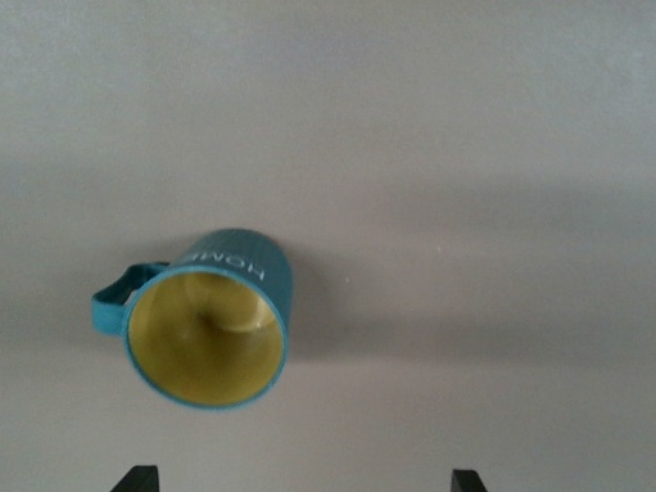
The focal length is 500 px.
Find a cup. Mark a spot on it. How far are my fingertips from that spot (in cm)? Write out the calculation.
Where the fingertips would meet: at (309, 479), depth ~ 16.4 cm
Cup: at (212, 337), depth ~ 34.0 cm
Ahead = object depth - fingertip depth = 34.0 - 16.4 = 17.6 cm
Right of the fingertips ~ -7.8 cm
Down from the fingertips ~ -3.3 cm
Total distance = sqrt(ahead**2 + right**2 + down**2) = sqrt(17.6**2 + (-7.8)**2 + (-3.3)**2) = 19.5 cm
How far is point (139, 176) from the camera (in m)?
0.314
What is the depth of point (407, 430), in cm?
38.6
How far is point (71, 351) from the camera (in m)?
0.357
